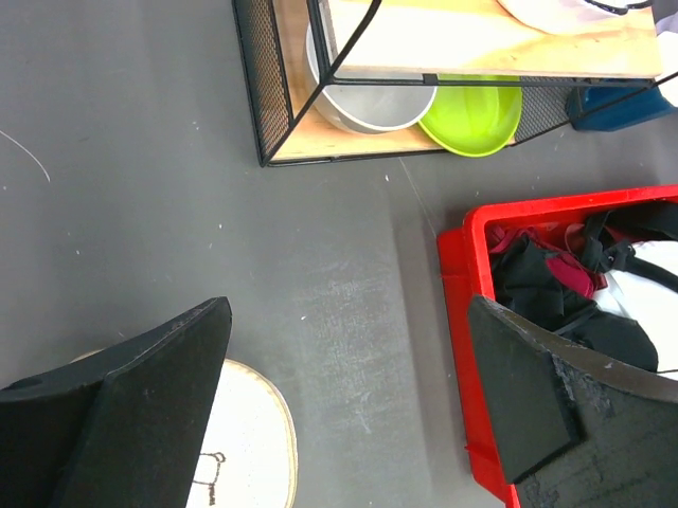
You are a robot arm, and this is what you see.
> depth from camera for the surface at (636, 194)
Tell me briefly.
Its depth is about 44.5 centimetres.
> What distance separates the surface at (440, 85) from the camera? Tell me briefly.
Somewhere near 25.1 centimetres.
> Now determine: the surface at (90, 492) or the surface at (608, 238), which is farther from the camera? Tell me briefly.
I'd go with the surface at (608, 238).
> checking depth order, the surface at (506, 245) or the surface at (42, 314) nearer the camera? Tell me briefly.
The surface at (42, 314) is nearer the lens.
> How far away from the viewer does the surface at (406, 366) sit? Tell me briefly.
It's about 40.7 centimetres away.
